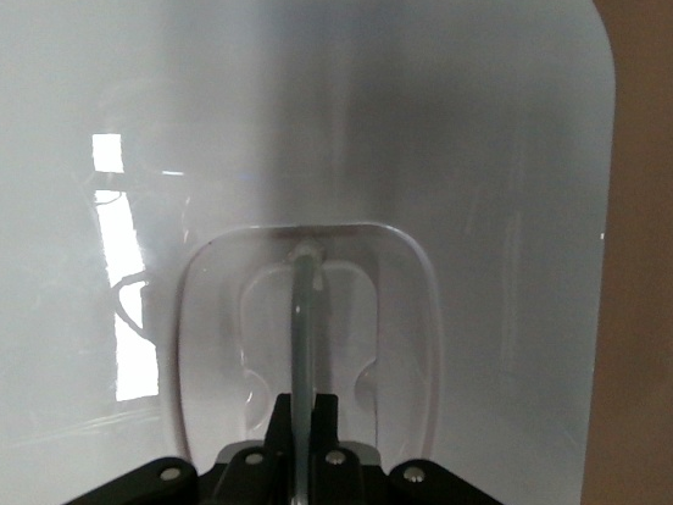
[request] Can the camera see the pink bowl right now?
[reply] No
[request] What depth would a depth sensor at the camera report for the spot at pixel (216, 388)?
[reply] 22.4 centimetres
